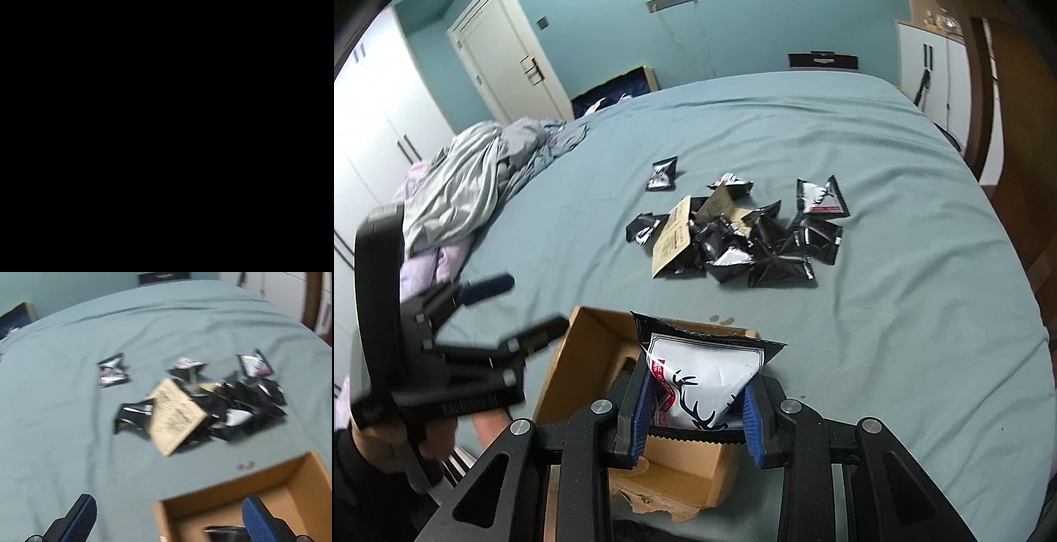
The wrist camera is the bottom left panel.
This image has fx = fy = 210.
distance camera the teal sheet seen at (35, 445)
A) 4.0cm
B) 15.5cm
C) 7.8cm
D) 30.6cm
D) 30.6cm
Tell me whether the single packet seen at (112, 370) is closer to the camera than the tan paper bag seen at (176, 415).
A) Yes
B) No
B) No
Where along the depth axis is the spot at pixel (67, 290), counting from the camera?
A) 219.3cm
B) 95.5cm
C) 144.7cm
C) 144.7cm
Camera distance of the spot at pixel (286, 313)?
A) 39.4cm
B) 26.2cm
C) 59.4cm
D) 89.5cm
C) 59.4cm
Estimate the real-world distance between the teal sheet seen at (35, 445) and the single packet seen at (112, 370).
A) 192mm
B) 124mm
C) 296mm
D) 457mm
A) 192mm
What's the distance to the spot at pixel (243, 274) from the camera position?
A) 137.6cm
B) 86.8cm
A) 137.6cm
